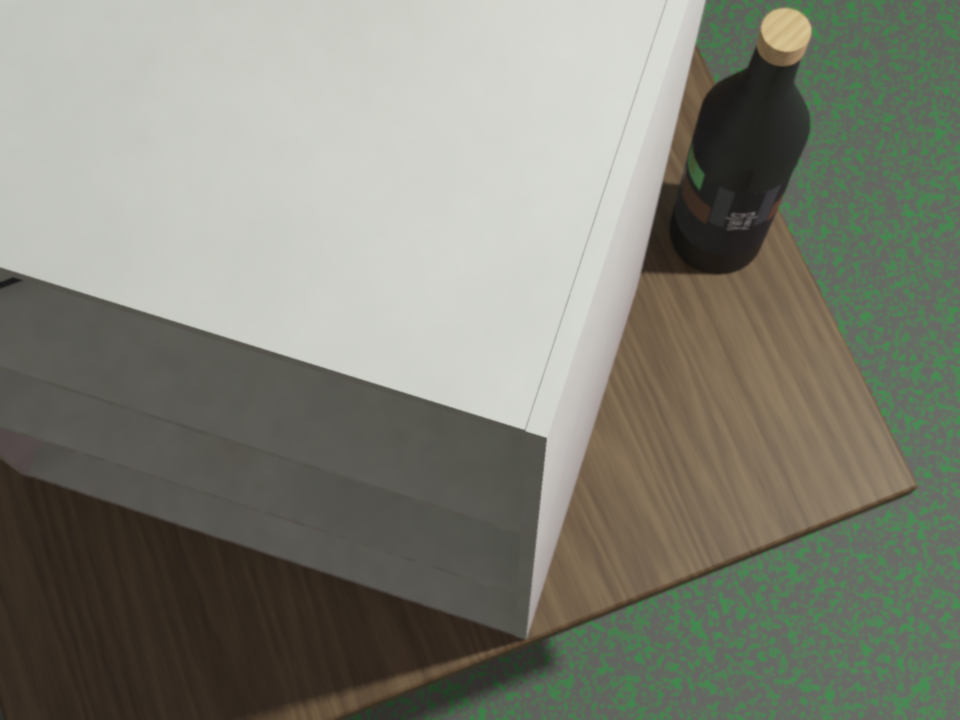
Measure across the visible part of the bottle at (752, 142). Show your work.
Actual size ≈ 7.3 cm
Edges: (696, 123), (799, 158)
Size in the image = sqrt((799 - 696)^2 + (158 - 123)^2) = 109 px
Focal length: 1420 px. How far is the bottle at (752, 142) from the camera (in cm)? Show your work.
Distance = focal length * actual size / size in the image = 1420 * 7.3 / 109 = 95.1 cm
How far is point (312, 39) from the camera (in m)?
0.574
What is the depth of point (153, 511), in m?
1.071
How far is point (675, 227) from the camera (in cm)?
111.5
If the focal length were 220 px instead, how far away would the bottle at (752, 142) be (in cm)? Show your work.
Distance = focal length * actual size / size in the image = 220 * 7.3 / 109 = 14.7 cm
